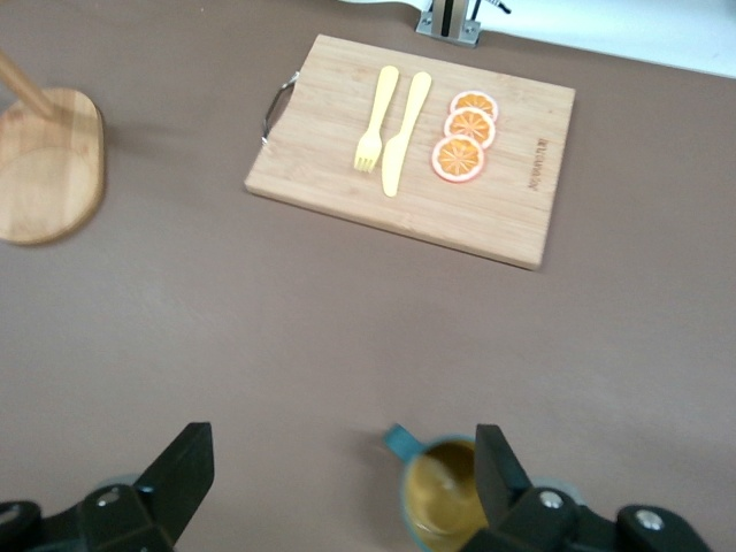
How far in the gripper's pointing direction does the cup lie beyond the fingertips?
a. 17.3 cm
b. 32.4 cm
a.
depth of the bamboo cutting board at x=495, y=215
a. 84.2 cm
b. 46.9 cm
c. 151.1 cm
b.
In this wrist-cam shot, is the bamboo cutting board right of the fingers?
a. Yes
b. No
a.
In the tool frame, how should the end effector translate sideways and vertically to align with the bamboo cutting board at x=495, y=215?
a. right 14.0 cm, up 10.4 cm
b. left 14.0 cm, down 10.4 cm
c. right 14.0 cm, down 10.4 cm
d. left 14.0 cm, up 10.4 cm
a.
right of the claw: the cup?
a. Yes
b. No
a.
